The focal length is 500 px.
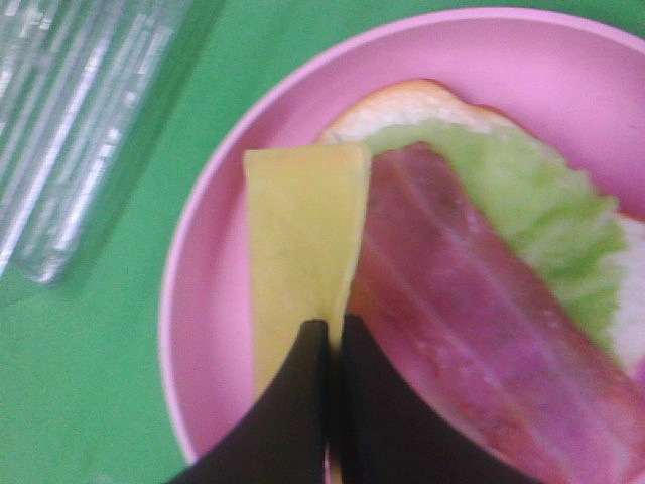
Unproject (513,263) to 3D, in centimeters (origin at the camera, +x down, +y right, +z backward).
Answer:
(1.3, 6.2, -16.3)

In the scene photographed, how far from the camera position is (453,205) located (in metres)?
0.164

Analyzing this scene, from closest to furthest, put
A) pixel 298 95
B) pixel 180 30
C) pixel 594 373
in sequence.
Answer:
pixel 594 373, pixel 298 95, pixel 180 30

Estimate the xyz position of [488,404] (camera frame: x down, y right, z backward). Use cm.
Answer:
(5.8, 5.3, -16.3)

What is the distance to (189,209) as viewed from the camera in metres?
0.184

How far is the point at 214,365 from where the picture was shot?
0.197 m

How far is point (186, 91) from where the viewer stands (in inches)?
8.73

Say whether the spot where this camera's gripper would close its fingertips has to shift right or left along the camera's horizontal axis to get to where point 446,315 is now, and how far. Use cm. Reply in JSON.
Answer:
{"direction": "right", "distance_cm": 4.0}

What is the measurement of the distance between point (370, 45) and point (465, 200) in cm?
6.2

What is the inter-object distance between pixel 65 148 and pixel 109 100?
31mm

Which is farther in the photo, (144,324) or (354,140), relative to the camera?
(144,324)

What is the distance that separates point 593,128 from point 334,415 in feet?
0.433

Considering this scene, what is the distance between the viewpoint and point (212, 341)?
198mm

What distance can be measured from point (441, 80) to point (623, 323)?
101mm

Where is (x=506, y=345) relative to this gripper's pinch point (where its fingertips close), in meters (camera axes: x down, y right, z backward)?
(0.008, 0.059, -0.042)

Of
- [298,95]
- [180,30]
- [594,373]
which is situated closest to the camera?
[594,373]

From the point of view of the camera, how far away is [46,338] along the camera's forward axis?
0.240 m

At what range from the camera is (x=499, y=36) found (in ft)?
0.557

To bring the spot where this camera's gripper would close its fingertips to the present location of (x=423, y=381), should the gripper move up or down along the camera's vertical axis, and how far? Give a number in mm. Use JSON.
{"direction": "down", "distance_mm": 21}

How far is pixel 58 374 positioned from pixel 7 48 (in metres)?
0.157

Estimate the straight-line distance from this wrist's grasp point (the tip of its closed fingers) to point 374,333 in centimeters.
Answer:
5.3

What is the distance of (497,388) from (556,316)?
3.0cm

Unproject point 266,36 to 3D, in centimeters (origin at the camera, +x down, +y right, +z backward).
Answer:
(-7.8, -2.3, -21.3)

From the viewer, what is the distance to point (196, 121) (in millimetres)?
221

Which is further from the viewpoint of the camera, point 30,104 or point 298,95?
point 30,104

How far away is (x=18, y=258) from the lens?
0.238 meters

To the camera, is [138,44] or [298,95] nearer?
[298,95]
